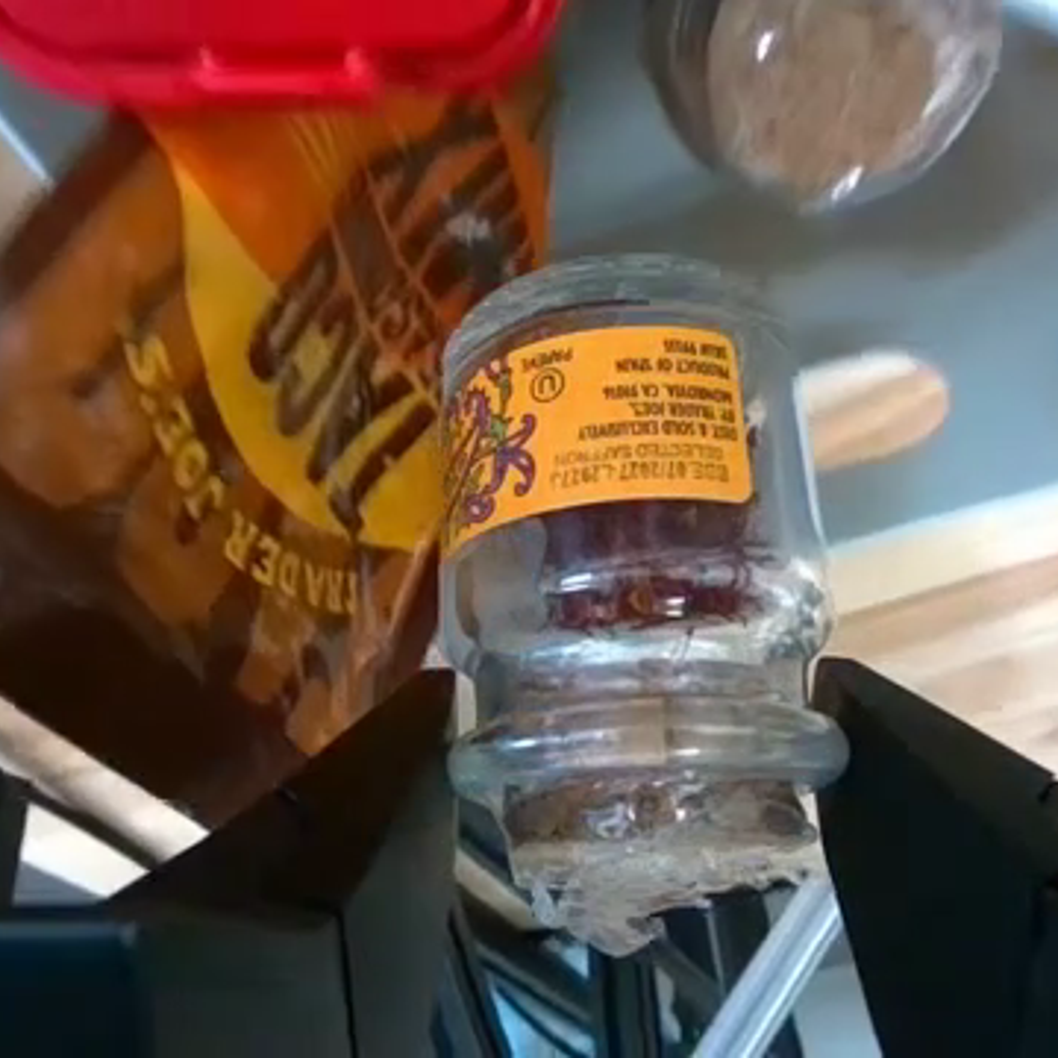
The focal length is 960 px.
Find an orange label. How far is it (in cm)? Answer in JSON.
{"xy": [595, 421], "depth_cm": 9.1}
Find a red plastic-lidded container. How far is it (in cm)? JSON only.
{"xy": [130, 54], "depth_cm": 7.4}
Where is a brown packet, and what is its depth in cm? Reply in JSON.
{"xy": [124, 501], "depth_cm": 8.3}
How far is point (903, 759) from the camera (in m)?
0.08
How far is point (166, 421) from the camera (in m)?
0.09
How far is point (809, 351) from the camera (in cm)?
20.6
